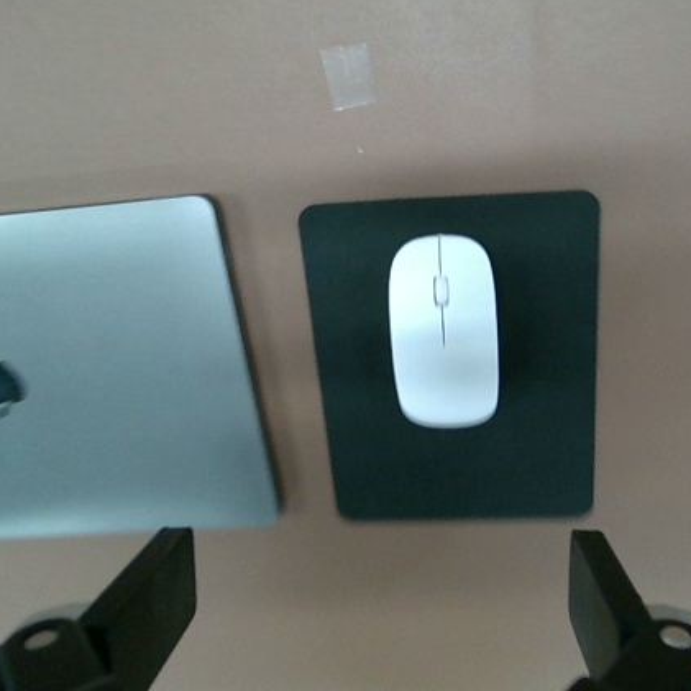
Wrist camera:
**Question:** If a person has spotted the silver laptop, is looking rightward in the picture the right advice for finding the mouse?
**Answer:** Yes.

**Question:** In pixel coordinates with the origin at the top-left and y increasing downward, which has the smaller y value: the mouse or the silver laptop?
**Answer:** The mouse.

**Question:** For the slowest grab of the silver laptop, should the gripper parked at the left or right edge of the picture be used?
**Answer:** Right.

